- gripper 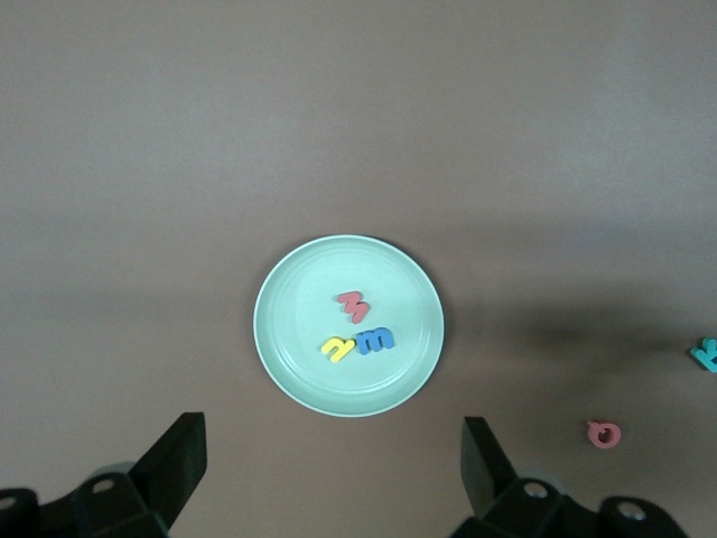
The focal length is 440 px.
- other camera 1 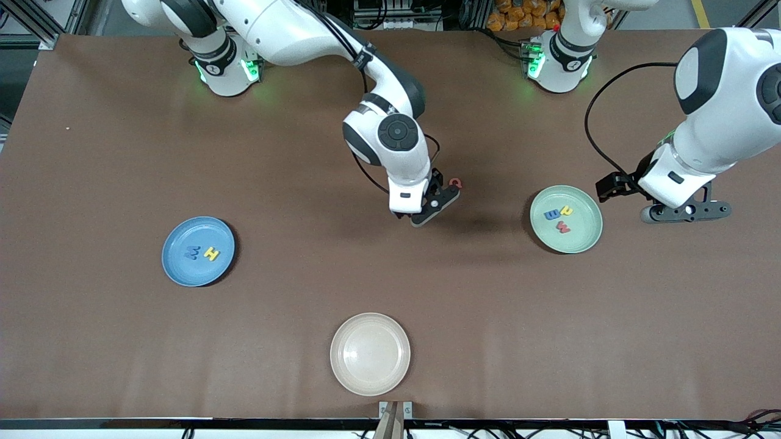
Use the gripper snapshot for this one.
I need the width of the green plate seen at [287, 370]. ~201 millimeters.
